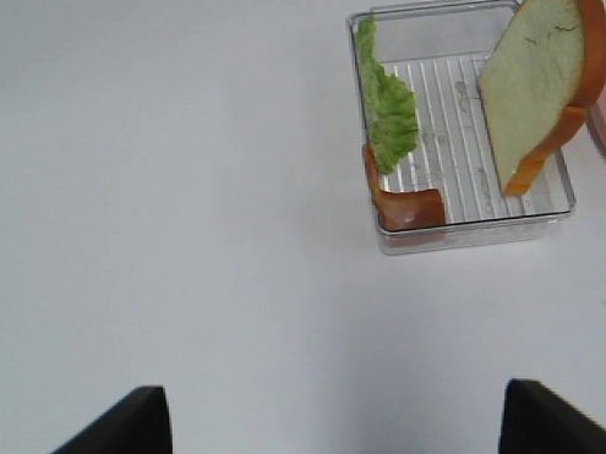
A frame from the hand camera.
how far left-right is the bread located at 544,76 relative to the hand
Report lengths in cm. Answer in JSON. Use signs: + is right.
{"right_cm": 13.9}
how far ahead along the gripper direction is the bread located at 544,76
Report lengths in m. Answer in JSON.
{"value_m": 0.303}
